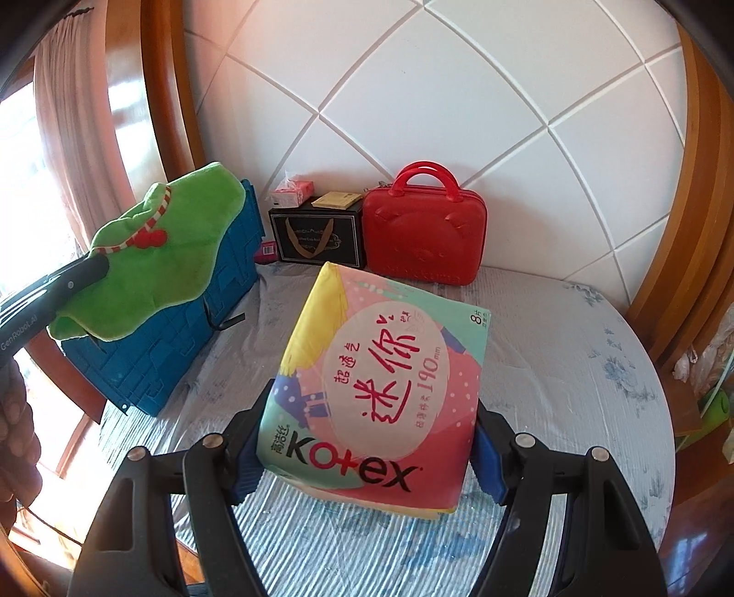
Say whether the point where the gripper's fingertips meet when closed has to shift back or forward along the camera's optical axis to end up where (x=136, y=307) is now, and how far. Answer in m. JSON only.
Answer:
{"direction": "forward", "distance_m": 0.031}

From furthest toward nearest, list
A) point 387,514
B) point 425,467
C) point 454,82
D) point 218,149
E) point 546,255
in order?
point 218,149, point 546,255, point 454,82, point 387,514, point 425,467

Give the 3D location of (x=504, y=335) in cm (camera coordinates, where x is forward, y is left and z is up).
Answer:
(58.5, -31.4, -5.5)

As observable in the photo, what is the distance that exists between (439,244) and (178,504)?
0.769m

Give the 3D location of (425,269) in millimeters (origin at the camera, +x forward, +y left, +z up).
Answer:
(682, -145, 102)

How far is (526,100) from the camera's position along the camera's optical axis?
1.466ft

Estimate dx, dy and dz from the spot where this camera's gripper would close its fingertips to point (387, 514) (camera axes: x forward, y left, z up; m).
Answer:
(0.215, -0.031, -0.271)

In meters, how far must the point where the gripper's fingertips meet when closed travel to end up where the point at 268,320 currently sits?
0.595

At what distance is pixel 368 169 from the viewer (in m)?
0.711

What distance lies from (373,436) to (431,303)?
0.053 meters

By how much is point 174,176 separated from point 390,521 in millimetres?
1138

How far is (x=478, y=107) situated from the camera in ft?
1.664

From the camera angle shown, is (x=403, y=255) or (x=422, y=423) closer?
(x=422, y=423)

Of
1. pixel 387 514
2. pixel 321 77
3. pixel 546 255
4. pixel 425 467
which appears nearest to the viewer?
pixel 425 467

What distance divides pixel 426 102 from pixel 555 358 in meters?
0.673

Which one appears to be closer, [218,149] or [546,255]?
[546,255]

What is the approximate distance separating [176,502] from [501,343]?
740 mm

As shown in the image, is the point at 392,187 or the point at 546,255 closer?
the point at 392,187

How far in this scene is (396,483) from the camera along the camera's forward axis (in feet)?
0.244

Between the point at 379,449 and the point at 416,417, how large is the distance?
0.051 ft

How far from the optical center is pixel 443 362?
3.65 inches

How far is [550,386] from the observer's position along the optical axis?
0.471 meters

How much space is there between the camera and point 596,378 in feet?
1.509

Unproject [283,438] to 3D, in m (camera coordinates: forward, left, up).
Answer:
(0.080, 0.026, -0.040)

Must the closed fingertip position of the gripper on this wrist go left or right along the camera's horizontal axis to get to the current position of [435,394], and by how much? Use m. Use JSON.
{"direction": "right", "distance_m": 0.021}

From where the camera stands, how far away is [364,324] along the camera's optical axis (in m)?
0.097

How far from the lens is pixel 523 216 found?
655mm
